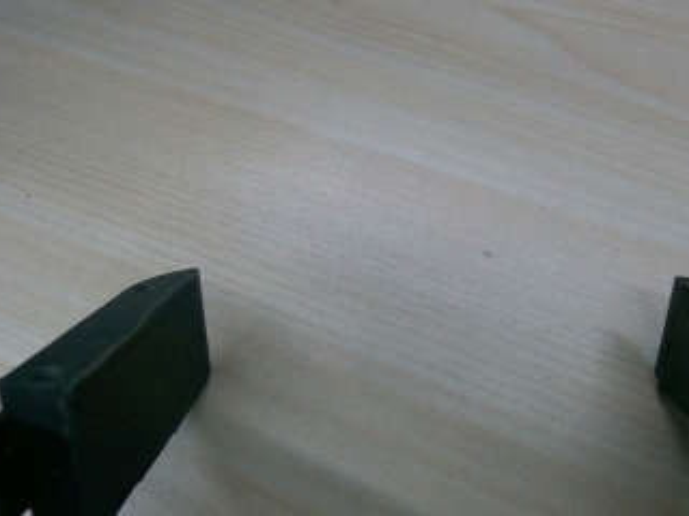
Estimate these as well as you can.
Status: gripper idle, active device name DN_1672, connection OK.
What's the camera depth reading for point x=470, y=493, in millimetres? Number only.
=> 90
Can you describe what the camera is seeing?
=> The camera looks down at a pale surface that has nothing on it apart from a couple of tiny dark specks. Two dark gripper fingers reach in from the lower left and the right edge, and soft shadows fall near them.
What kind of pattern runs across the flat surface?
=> Wood grain lines
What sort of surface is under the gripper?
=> It is a light, wood-look surface, probably a tabletop.
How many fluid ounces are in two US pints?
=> Two US pints contain 32 US fluid ounces.
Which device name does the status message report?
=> The active device name is DN_1672.
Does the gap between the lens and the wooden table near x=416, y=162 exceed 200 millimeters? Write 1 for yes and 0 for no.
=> 0
